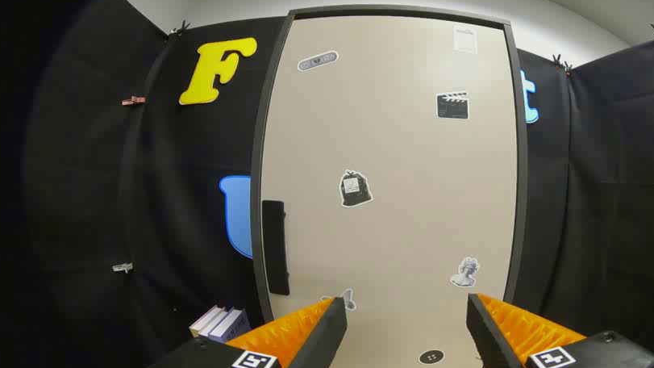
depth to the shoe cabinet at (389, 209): 32.0 cm
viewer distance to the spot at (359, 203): 32.8 cm
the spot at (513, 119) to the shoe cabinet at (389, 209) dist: 21.8 cm
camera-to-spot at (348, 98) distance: 33.1 cm
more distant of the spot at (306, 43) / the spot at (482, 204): the spot at (306, 43)
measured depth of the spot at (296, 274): 34.5 cm
